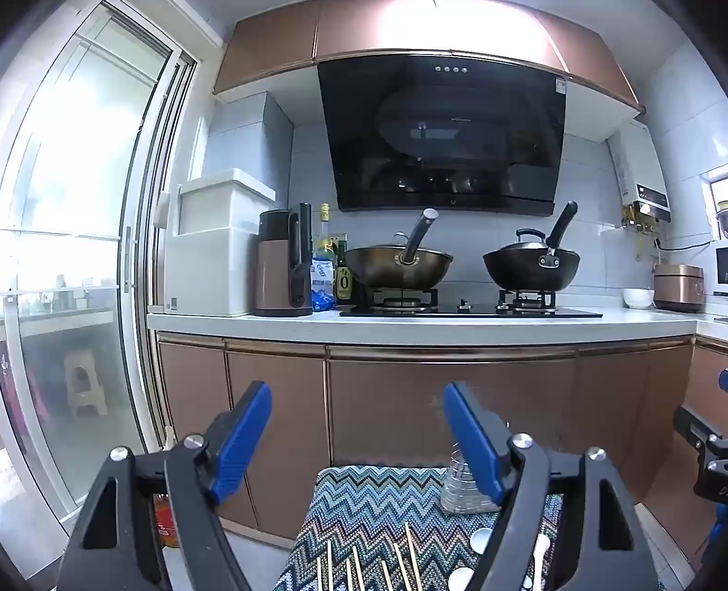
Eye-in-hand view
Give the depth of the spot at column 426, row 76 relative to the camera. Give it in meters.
Estimated at 0.686 m.
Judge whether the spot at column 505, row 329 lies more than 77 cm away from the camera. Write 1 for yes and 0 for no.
0
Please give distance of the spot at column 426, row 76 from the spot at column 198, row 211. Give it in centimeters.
78.7 cm or so.
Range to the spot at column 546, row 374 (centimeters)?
Approximately 50.9 cm.
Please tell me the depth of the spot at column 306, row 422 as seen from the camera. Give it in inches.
It's 23.3 in away.
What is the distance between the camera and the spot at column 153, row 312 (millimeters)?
656 mm from the camera.
